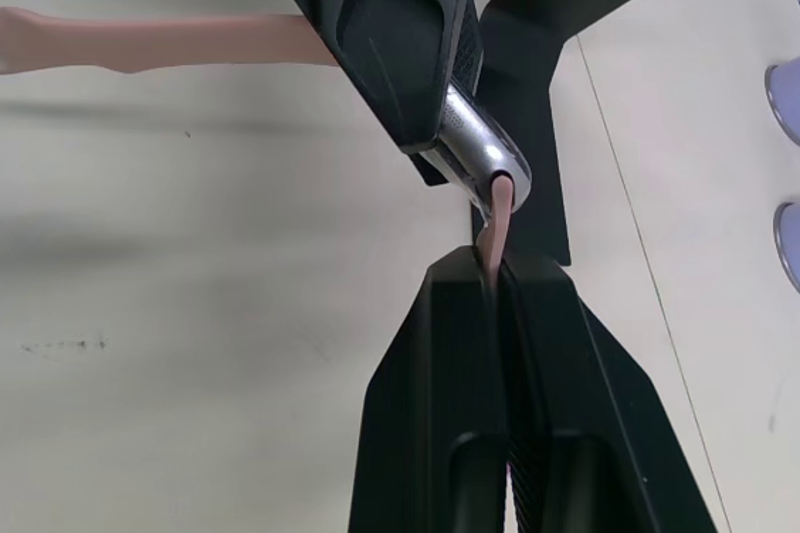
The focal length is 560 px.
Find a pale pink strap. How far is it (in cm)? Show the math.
Location: (491, 241)
Opposite edges: (485, 270), (505, 176)
Size in the image = sqrt((505 - 485)**2 + (270 - 176)**2) = 96 px
Physical size ~ 1.4 cm
Depth = focal length * physical size / size in the image = 560 * 1.4 / 96 = 8.2 cm
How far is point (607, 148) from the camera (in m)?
0.303
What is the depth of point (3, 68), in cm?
9.7
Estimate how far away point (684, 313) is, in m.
0.295
